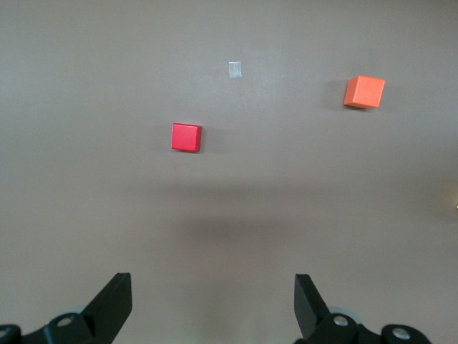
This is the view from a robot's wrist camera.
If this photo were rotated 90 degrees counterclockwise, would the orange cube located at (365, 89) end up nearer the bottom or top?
top

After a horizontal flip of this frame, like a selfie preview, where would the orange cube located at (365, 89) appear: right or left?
left

